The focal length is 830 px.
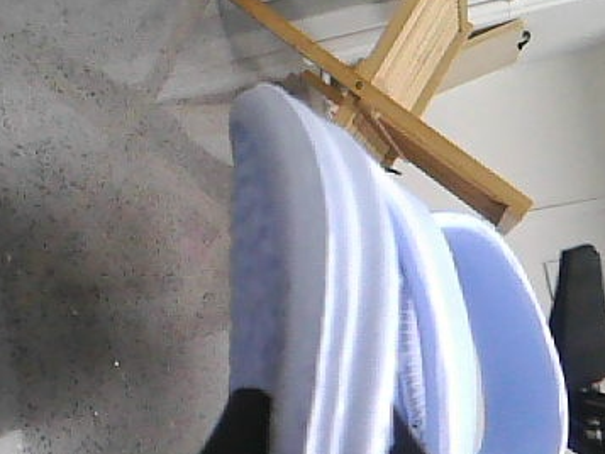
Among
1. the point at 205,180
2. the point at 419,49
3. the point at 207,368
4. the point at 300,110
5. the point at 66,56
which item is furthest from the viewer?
the point at 419,49

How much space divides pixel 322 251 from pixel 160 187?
0.52 meters

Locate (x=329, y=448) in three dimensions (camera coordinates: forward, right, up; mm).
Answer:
(88, 3, -23)

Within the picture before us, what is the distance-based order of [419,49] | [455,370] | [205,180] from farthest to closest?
[419,49] → [205,180] → [455,370]

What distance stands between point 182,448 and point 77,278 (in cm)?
16.1

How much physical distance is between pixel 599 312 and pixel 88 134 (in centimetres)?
30.6

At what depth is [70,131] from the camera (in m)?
0.48

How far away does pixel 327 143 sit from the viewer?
0.12 meters

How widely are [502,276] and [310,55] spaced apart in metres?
0.65

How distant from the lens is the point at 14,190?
1.342 feet

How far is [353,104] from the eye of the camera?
2.746 ft

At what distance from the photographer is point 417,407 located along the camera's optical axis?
160mm

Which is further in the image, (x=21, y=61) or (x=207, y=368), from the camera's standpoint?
(x=207, y=368)

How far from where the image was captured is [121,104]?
1.849ft

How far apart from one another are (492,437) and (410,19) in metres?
0.69

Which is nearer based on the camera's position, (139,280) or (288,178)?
(288,178)

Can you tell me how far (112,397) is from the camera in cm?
47.3

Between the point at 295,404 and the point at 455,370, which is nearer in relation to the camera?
the point at 295,404

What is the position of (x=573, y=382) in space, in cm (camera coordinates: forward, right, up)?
(40.3, 13.0, -7.4)

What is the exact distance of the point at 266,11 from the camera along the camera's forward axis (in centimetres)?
84.8

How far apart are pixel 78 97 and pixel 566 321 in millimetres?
305

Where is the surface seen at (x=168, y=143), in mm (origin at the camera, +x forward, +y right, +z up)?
(640, -103, 64)

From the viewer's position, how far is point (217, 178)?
0.75 meters
